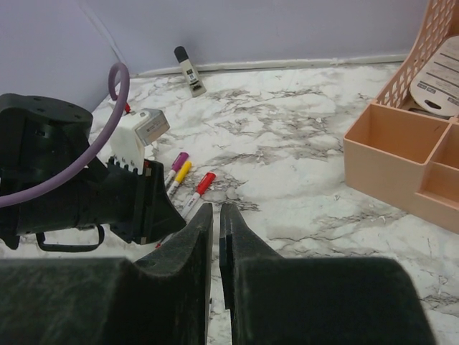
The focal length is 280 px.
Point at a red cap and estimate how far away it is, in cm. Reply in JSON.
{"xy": [209, 177], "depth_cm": 44.5}
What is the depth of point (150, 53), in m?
0.754
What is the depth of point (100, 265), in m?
0.035
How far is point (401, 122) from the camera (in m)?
0.314
